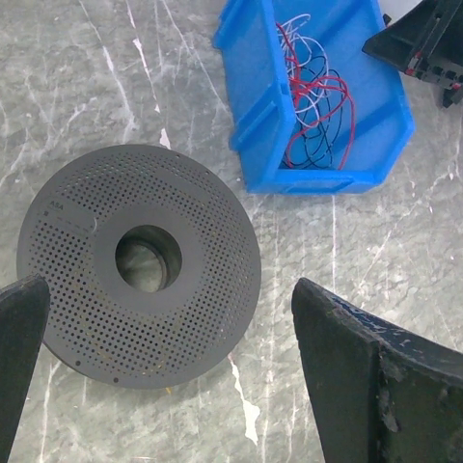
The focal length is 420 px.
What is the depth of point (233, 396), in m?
0.393
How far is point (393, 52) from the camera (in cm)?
40.9
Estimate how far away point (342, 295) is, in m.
0.464
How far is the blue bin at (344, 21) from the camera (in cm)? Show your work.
Actual size ≈ 18.4 cm
Opposite edges: (229, 96), (405, 96)
Size in pixels = 405 - 229 = 176 px
Distance = focal length * actual size / size in pixels = 420 * 18.4 / 176 = 43.9 cm
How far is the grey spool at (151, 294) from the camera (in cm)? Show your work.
Actual size ≈ 19.6 cm
Opposite edges: (96, 151), (185, 380)
Size in pixels = sqrt((185 - 96)^2 + (380 - 151)^2) = 246 px
Distance = focal length * actual size / size in pixels = 420 * 19.6 / 246 = 33.5 cm
